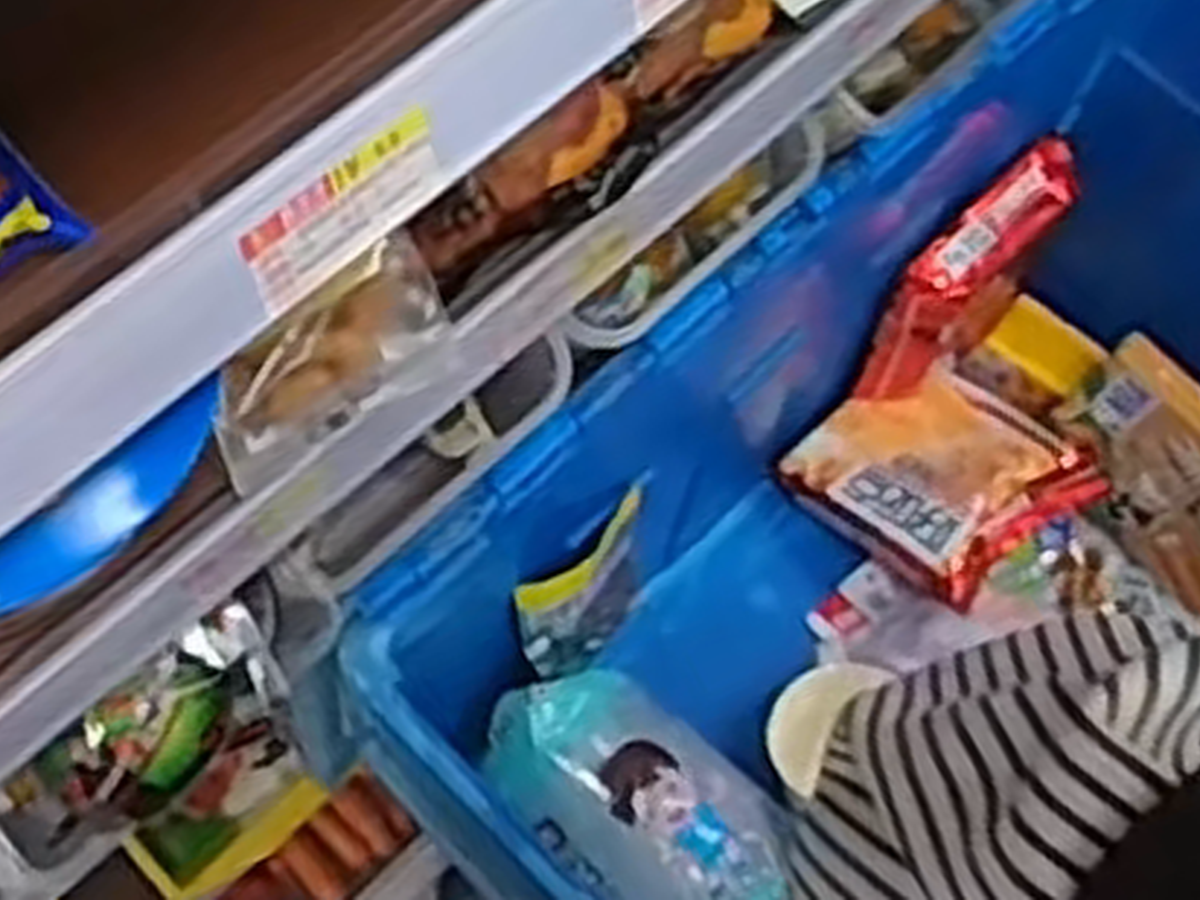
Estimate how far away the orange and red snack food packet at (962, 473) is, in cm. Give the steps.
Opposite edges: (780, 463), (1106, 490)
Actual size ≈ 18.9 cm
Apparent size = √((1106 - 780)² + (490 - 463)²) = 327 px
Focal length ≈ 1790 px
Distance = focal length · actual size / apparent size = 1790 · 18.9 / 327 = 103.5 cm
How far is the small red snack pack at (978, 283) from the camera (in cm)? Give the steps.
Opposite edges: (1076, 168), (849, 395)
Actual size ≈ 18.2 cm
Apparent size = √((1076 - 849)² + (395 - 168)²) = 321 px
Distance = focal length · actual size / apparent size = 1790 · 18.2 / 321 = 101.5 cm
